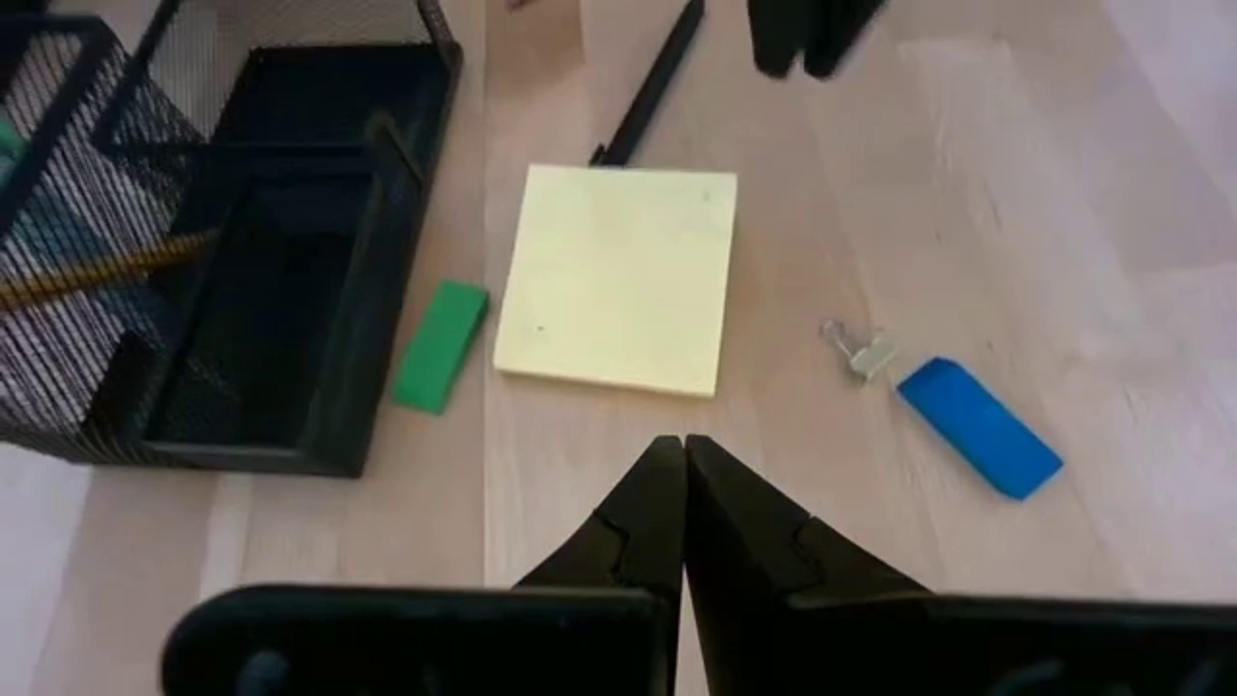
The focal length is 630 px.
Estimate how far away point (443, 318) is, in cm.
23.4
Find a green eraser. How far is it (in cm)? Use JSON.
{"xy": [435, 354], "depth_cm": 22.8}
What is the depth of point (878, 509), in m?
0.196
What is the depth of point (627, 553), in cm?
6.5
